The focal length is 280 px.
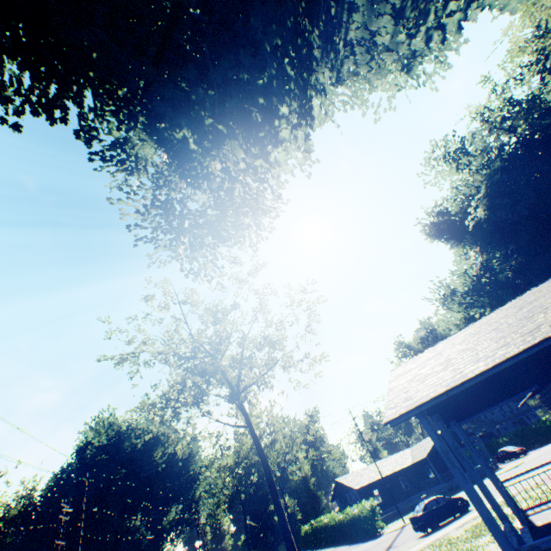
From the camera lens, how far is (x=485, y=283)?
19.8m

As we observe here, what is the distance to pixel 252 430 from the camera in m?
18.8

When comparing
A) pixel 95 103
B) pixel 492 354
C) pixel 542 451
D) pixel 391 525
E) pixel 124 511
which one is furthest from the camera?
pixel 124 511

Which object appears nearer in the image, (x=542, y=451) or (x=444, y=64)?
(x=444, y=64)

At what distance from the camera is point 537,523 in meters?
9.24

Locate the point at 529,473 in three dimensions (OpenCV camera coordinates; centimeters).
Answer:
(2294, 1790, 2484)

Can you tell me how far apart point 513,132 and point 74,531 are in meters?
69.5

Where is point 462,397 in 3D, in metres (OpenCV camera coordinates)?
(5.03, 3.27, 7.41)

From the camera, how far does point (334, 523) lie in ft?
123

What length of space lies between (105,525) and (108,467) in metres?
7.69

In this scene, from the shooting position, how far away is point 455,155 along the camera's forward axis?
21078mm

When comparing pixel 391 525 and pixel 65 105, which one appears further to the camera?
pixel 391 525

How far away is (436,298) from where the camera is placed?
2189cm

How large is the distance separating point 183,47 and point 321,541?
212 feet

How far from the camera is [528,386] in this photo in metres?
11.8

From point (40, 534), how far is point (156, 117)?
198 feet

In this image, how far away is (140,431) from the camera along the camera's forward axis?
183 ft

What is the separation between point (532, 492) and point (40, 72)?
113 ft

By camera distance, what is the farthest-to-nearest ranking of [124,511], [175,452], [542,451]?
[175,452] > [124,511] > [542,451]

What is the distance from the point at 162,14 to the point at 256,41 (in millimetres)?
4331

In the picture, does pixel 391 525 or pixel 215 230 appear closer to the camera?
pixel 215 230

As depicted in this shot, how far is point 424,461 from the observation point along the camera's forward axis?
44.0 metres

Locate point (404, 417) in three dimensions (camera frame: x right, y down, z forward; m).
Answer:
(2.76, 3.03, 5.90)
